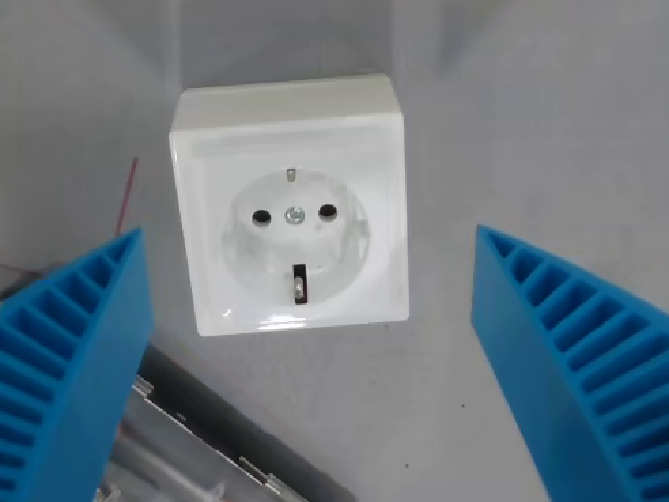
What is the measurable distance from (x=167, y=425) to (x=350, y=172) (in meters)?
0.123

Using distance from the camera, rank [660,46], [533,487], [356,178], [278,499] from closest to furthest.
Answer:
[356,178]
[660,46]
[278,499]
[533,487]

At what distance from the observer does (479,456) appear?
31.6cm

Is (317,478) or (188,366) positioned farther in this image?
(317,478)

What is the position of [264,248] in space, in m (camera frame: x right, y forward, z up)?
(-0.020, 0.238, 0.001)

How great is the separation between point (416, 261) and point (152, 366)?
0.332 feet

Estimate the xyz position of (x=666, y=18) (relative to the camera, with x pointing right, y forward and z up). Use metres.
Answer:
(0.099, 0.251, 0.070)

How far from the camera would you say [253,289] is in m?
0.227

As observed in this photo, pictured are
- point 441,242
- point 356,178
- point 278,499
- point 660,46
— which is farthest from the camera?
point 278,499

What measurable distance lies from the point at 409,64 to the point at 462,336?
99 millimetres

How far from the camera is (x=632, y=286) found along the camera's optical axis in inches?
11.38

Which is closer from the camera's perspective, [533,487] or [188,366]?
[188,366]

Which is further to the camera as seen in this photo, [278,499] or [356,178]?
[278,499]

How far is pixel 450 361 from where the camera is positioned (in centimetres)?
29.8

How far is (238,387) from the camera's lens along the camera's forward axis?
29.8 cm

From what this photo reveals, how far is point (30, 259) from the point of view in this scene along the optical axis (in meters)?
0.273

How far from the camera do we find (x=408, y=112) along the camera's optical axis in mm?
259

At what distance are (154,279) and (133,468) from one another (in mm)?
67

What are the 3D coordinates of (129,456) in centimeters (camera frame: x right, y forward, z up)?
(-7.1, 28.4, -7.1)

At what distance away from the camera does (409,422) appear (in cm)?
30.8

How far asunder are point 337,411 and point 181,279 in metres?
0.077

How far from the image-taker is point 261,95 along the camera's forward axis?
0.240 m

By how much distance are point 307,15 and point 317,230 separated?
6.5cm
